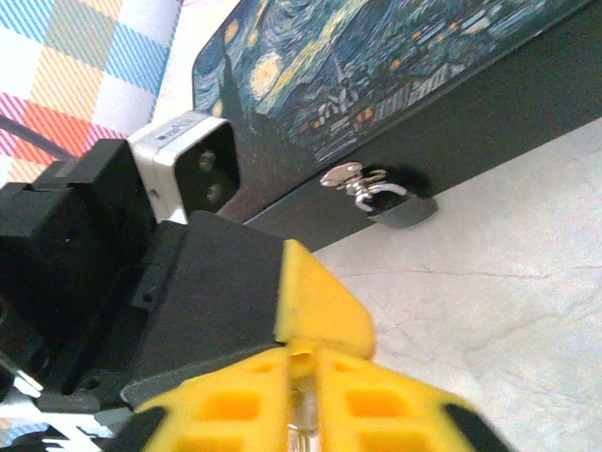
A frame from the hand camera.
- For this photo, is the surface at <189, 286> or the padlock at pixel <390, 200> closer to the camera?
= surface at <189, 286>
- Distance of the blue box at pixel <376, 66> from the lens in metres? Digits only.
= 0.167
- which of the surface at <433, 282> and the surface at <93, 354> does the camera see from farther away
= surface at <433, 282>
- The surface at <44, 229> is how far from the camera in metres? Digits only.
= 0.083
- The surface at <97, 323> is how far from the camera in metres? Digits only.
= 0.099
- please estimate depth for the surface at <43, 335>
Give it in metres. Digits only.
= 0.091
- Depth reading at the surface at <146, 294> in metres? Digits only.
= 0.103
